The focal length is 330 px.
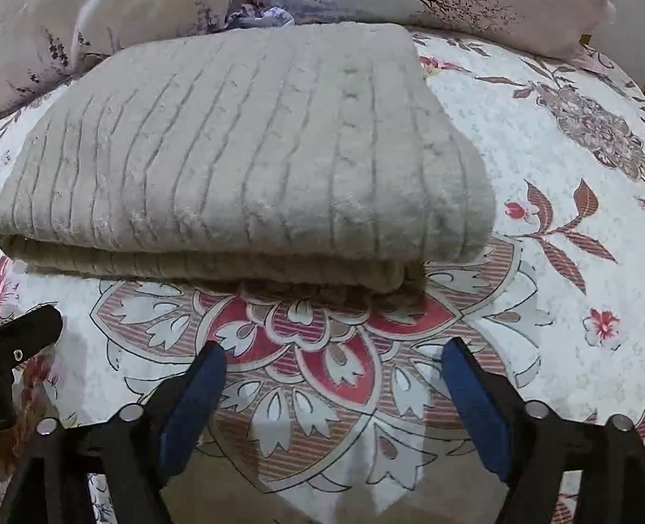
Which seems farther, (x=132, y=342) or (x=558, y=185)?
(x=558, y=185)

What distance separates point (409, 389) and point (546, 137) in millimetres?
181

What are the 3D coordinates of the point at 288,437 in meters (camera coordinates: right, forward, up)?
(-0.011, 0.092, -0.055)

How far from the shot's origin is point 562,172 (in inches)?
5.83

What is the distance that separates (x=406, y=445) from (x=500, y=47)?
0.340 metres

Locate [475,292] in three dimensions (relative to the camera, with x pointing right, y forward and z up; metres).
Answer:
(0.057, 0.114, -0.011)

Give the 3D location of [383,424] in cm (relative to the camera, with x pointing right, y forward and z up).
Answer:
(1.9, 9.3, -5.1)

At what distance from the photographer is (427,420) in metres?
0.092

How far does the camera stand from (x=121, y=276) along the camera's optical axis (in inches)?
4.89

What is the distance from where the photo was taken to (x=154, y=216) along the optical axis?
0.320 ft

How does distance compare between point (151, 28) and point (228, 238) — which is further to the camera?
point (151, 28)

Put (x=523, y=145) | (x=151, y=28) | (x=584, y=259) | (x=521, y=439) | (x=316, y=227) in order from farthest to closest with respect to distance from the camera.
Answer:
(x=151, y=28)
(x=523, y=145)
(x=584, y=259)
(x=316, y=227)
(x=521, y=439)

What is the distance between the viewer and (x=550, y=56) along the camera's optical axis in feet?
0.791

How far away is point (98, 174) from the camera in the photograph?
0.108 m

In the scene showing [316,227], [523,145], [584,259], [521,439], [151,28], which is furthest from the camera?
[151,28]

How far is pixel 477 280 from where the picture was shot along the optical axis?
0.381ft

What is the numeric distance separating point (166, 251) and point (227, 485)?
0.270 ft

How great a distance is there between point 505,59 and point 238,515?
35.9 cm

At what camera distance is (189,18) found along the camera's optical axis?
0.225 metres

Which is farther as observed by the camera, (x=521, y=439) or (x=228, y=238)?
(x=228, y=238)

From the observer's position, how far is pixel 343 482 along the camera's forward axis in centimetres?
8.4

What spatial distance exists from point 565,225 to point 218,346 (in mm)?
160

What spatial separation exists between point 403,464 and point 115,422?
8.3cm
